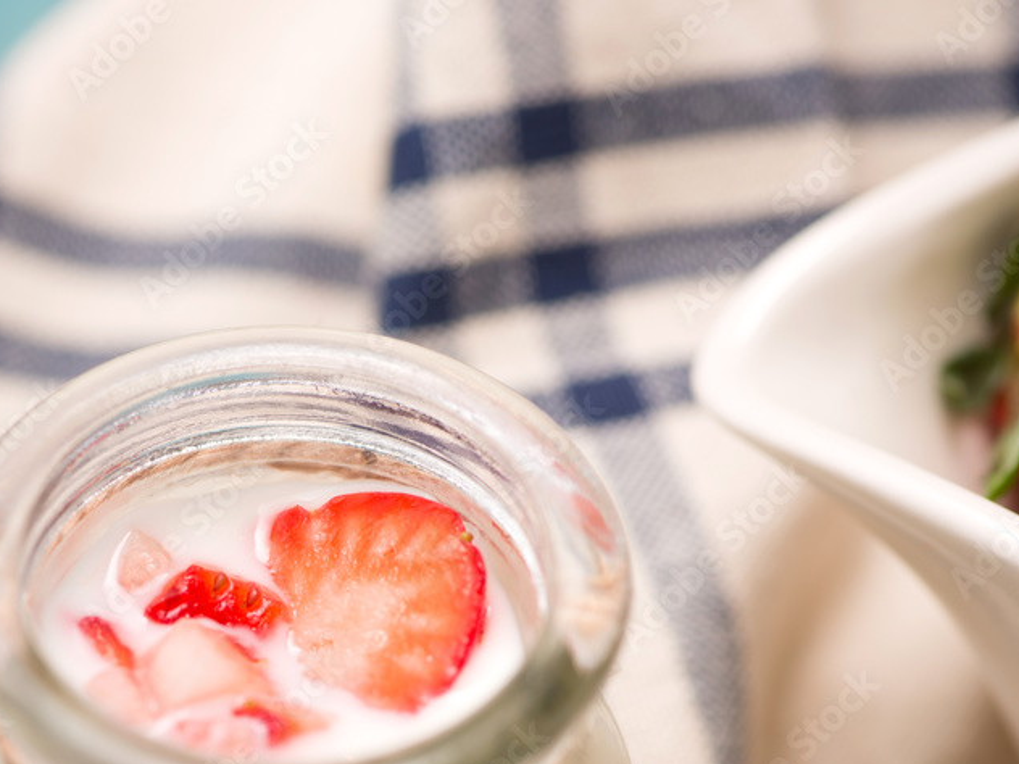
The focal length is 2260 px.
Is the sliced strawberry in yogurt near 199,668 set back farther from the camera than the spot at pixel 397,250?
No.
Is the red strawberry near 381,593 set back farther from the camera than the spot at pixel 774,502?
No.
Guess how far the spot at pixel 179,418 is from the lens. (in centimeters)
Somewhere near 21.4 centimeters.
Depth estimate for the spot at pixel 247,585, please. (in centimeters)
20.6 centimeters or so.
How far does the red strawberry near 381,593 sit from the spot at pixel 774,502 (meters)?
roughly 0.097 meters
